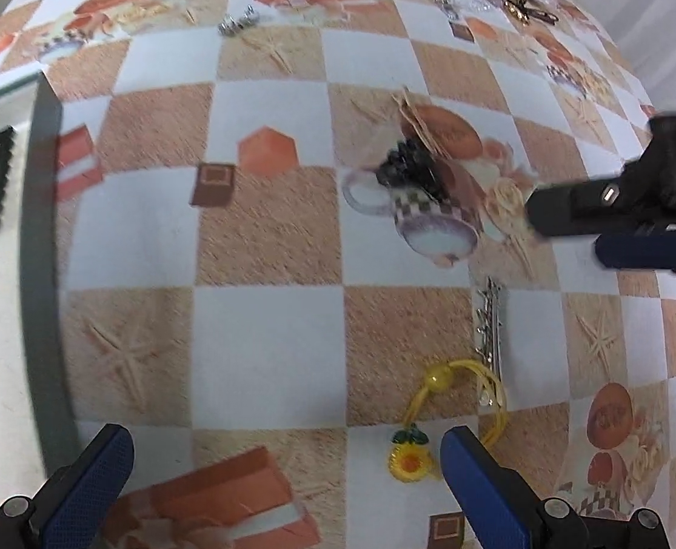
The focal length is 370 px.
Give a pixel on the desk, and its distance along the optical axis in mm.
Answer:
(270, 343), 156 mm

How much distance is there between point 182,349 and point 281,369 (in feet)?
0.144

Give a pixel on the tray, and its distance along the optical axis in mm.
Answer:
(40, 246), 132 mm

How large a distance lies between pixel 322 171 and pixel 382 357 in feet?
0.316

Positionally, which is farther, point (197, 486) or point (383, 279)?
point (383, 279)

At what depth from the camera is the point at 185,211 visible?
0.548 ft

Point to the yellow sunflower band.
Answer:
(440, 416)

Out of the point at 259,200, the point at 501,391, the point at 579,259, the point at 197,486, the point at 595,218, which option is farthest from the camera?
the point at 579,259

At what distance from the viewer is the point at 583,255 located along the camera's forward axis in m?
0.208

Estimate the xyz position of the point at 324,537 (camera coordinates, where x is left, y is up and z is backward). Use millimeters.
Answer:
(2, -113, -134)

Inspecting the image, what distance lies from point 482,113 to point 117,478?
27.5 cm

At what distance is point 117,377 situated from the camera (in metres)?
0.138

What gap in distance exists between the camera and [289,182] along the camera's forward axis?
181 mm

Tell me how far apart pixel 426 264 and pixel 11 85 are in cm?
26.2

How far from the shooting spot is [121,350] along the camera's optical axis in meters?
0.142

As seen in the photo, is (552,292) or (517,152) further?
(517,152)

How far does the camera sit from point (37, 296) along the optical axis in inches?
4.80

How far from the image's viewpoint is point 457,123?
0.710 ft

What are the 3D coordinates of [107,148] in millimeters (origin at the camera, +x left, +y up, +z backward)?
(123, 74, -171)

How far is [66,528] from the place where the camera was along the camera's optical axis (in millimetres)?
52
